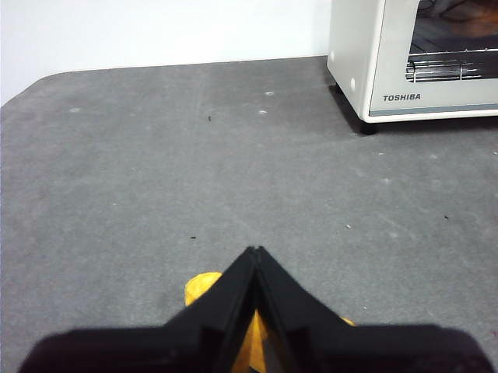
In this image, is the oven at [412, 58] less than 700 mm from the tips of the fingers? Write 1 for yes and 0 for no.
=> 1
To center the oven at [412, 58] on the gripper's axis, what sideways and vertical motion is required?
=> right by 161 mm and up by 67 mm
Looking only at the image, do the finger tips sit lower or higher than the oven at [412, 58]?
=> lower
